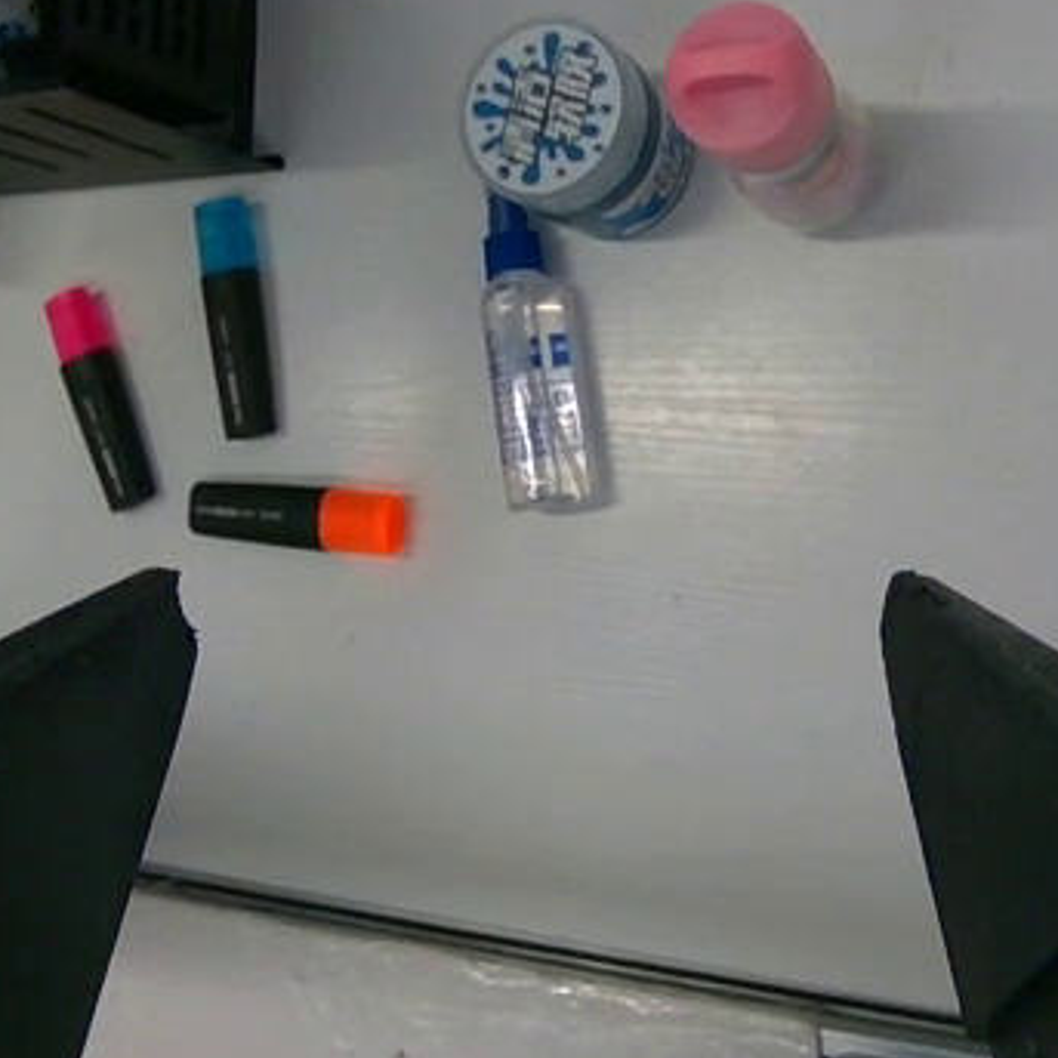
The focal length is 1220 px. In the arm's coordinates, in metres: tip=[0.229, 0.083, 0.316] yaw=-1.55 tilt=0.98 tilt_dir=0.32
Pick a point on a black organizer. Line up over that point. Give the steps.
Black organizer: pixel (131, 90)
Spot straight below the gripper: (906, 539)
Gap right in the image ≈ -0.264 m
Gap up in the image ≈ 0.163 m
Image right, in the arm's axes = (cos(yaw), sin(yaw)) = (cos(-1.55), sin(-1.55)) = (0.021, -1.000)
Image up, in the arm's axes = (-sin(yaw), cos(yaw)) = (1.000, 0.021)
Move = gap right × image right + gap up × image up = -0.264 × (0.021, -1.000) + 0.163 × (1.000, 0.021) = (0.157, 0.267) m
New position = tip + move = (0.229, 0.083) + (0.157, 0.267) = (0.386, 0.350) m
Distance to move = √(0.157² + 0.267²) = 0.310 m
Already lined up (within 0.02 m)? 0.310 ≥ 0.02, so no
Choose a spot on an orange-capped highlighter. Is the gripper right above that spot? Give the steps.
Orange-capped highlighter: pixel (309, 516)
Spot straight below the gripper: (906, 539)
Gap right in the image ≈ -0.237 m
Gap up in the image ≈ 0.005 m
Image right, in the arm's axes = (cos(yaw), sin(yaw)) = (cos(-1.55), sin(-1.55)) = (0.021, -1.000)
Image up, in the arm's axes = (-sin(yaw), cos(yaw)) = (1.000, 0.021)
Move = gap right × image right + gap up × image up = -0.237 × (0.021, -1.000) + 0.005 × (1.000, 0.021) = (0.000, 0.237) m
New position = tip + move = (0.229, 0.083) + (0.000, 0.237) = (0.229, 0.320) m
Distance to move = √(0.000² + 0.237²) = 0.237 m
Lined up (within 0.02 m)? 0.237 ≥ 0.02, so no
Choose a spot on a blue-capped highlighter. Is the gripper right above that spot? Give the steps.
Blue-capped highlighter: pixel (226, 223)
Spot straight below the gripper: (906, 539)
Gap right in the image ≈ -0.281 m
Gap up in the image ≈ 0.131 m
Image right, in the arm's axes = (cos(yaw), sin(yaw)) = (cos(-1.55), sin(-1.55)) = (0.021, -1.000)
Image up, in the arm's axes = (-sin(yaw), cos(yaw)) = (1.000, 0.021)
Move = gap right × image right + gap up × image up = -0.281 × (0.021, -1.000) + 0.131 × (1.000, 0.021) = (0.125, 0.284) m
New position = tip + move = (0.229, 0.083) + (0.125, 0.284) = (0.354, 0.367) m
Distance to move = √(0.125² + 0.284²) = 0.310 m
Lined up (within 0.02 m)? 0.310 ≥ 0.02, so no
